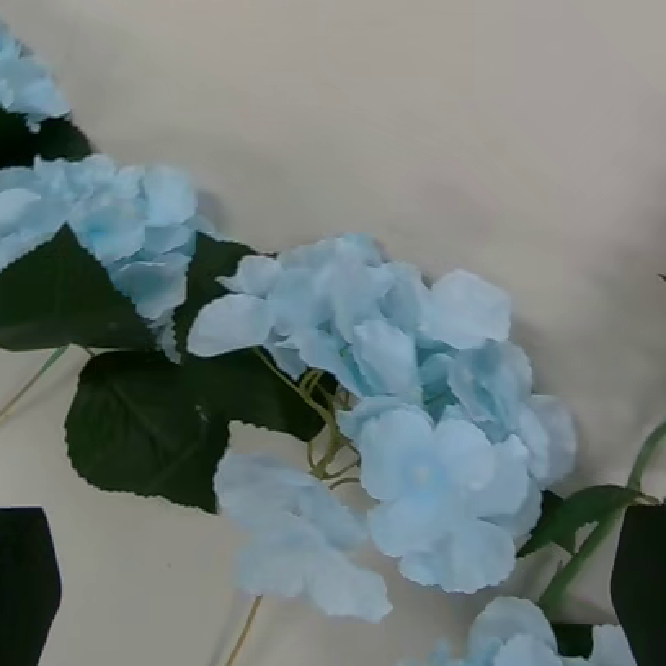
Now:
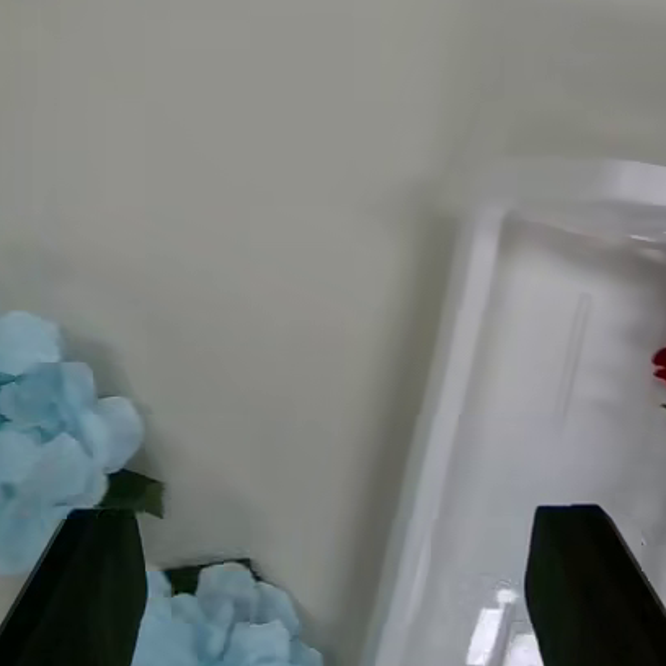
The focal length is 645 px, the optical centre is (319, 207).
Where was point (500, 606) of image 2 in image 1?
out of view
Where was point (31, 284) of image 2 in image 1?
[453, 237]
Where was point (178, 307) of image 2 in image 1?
[646, 299]
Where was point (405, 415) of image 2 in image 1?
out of view
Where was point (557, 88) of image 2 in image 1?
out of view
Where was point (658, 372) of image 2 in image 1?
out of view
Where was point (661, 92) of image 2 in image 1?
out of view
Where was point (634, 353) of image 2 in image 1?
out of view
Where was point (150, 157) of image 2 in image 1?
[642, 98]
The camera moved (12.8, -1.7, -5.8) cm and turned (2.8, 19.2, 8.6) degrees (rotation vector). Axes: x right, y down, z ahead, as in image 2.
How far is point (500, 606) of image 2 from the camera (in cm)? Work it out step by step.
In image 1: out of view, so can't triangulate
Depth by eye ≈ 35.2 cm
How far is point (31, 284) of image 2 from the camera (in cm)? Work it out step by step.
In image 1: (453, 237)
Lens distortion: small
Corrected for the turn = (453, 237) rotated by (-2.8, -19.2, -8.6) degrees = (241, 264)
Parallax in x = 241 − 31 = 210 px
Pixels from centre = 241 − 319 = -78 px
Depth = (focal length × move right − pixels from centre × move ahead) ÷ parallax = (645 × 12.8 − (-78) × (-5.8)) ÷ 210 = (8256 − 452.4) ÷ 210 = 7803.6 ÷ 210 = 37.2 cm
